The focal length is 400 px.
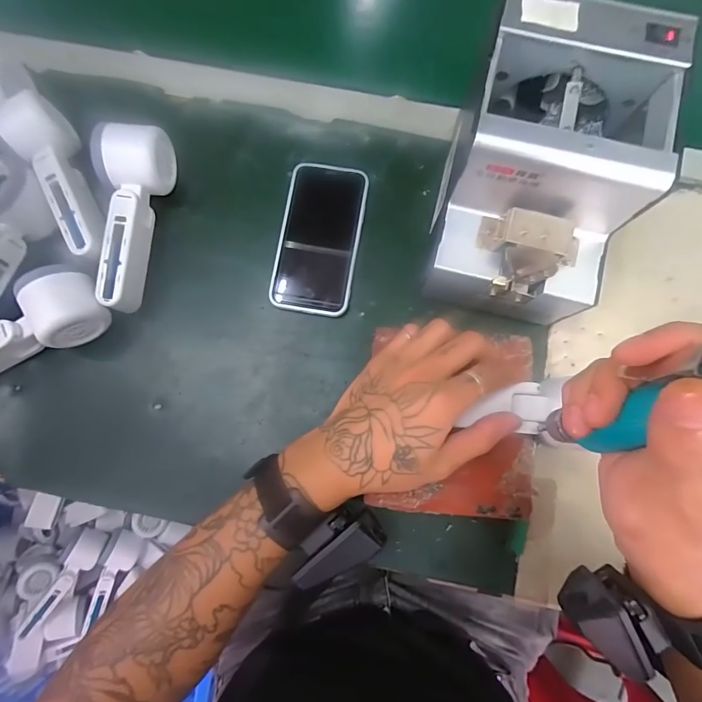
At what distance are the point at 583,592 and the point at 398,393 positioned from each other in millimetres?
156

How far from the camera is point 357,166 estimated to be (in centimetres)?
39.4

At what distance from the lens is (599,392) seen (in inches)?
7.69

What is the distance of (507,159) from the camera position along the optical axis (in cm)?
25.4

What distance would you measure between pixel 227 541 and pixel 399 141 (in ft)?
1.24

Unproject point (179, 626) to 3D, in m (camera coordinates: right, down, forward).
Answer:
(-0.110, 0.176, 0.259)

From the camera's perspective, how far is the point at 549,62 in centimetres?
26.9

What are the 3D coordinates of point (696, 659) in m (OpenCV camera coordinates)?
(0.183, 0.163, 0.213)

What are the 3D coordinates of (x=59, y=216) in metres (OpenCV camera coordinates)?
(-0.247, -0.114, 0.342)

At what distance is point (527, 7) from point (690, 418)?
266mm

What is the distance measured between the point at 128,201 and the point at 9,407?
7.99 inches

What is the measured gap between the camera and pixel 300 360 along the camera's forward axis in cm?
37.1

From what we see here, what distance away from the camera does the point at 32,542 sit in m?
0.66

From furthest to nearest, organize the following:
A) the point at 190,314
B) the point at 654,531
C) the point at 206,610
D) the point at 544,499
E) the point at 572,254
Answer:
the point at 190,314
the point at 544,499
the point at 572,254
the point at 206,610
the point at 654,531

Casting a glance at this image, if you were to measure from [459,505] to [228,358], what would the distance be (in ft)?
0.77

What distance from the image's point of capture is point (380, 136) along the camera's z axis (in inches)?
15.58

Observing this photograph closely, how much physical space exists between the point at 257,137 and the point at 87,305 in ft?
0.74

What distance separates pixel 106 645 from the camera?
0.841 feet

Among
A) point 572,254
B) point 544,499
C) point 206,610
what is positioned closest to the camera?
point 206,610

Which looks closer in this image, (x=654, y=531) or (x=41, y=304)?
(x=654, y=531)

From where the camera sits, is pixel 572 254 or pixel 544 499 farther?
pixel 544 499

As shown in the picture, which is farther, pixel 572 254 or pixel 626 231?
pixel 626 231

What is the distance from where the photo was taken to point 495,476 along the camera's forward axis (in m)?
0.32
